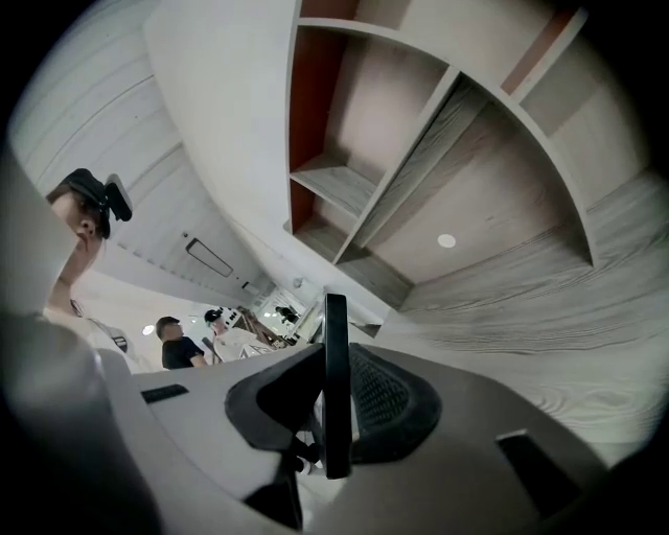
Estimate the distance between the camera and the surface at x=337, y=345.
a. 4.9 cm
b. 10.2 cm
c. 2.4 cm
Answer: b
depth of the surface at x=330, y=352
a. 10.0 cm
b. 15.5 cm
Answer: a
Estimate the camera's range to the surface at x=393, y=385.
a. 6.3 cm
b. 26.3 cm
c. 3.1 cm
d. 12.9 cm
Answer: a
